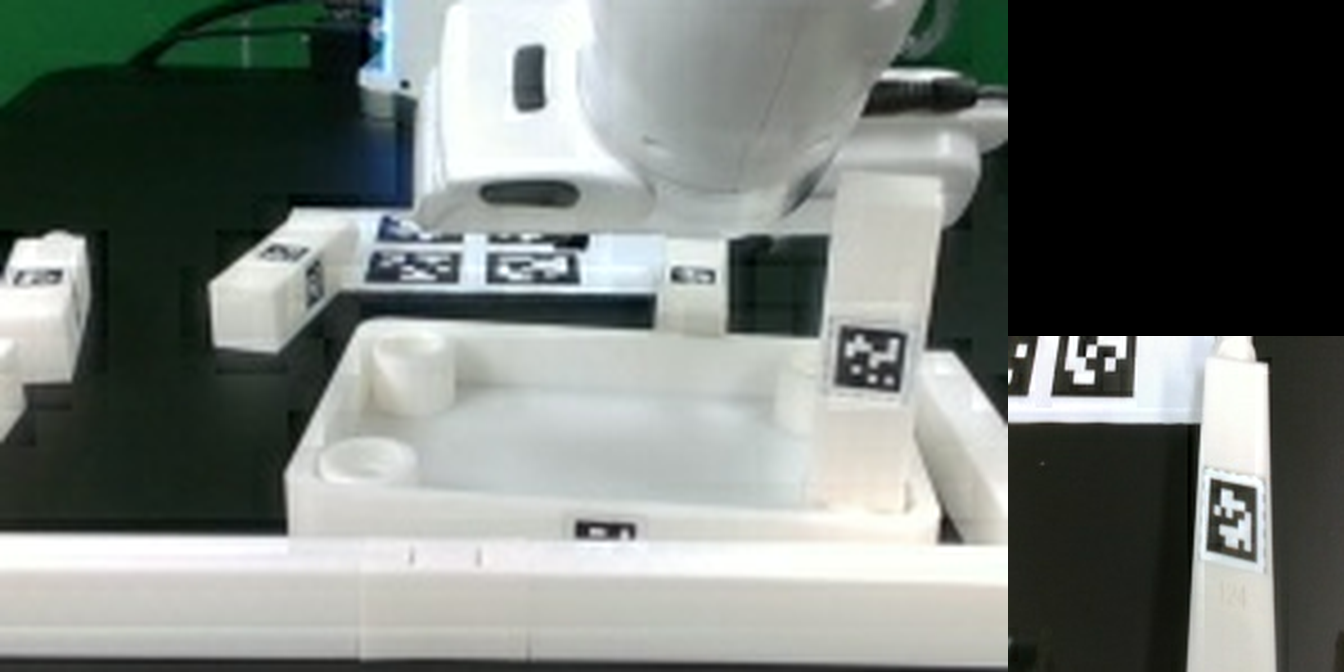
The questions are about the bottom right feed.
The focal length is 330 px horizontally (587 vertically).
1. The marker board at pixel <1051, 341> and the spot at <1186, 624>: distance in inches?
That's roughly 5.3 inches.
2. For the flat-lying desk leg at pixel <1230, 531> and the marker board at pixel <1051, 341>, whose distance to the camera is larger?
It's the marker board.
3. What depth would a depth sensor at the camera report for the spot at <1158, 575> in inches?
Estimated at 6.3 inches.
